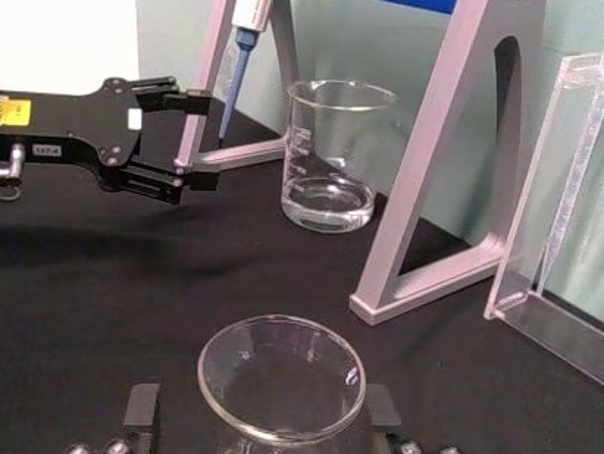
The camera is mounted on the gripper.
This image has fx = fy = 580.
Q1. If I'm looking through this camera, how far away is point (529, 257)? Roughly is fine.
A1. 43 cm

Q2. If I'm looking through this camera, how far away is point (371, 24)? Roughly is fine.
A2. 57 cm

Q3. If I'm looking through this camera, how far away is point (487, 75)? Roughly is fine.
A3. 46 cm

